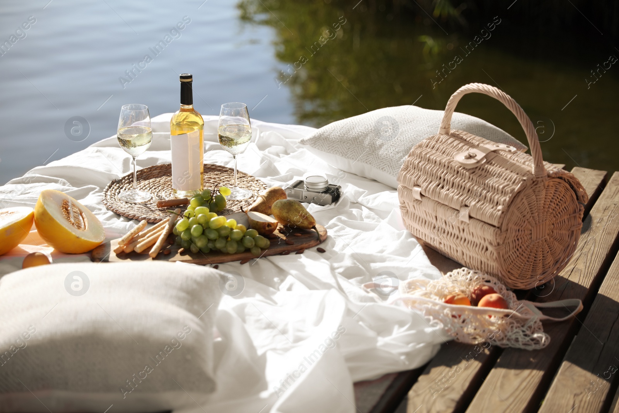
- how far is it the wine glass at [135, 143] to the white throw pillow at [390, 140]
- 0.63m
- how far is it the white mesh bag at [481, 317] to the wine bottle at [187, 145]
- 0.74m
- how far is it the wicker picnic basket at [492, 200] to the woven round placemat at [164, 191]
- 0.77m
